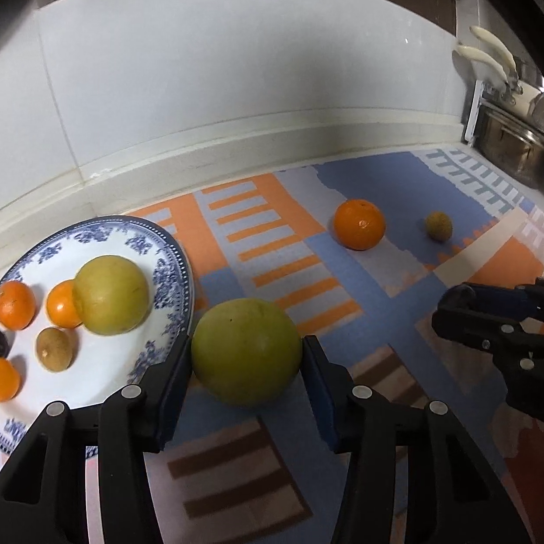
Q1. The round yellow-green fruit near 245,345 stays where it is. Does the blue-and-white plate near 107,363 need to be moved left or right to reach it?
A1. right

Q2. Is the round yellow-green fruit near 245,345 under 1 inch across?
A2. nope

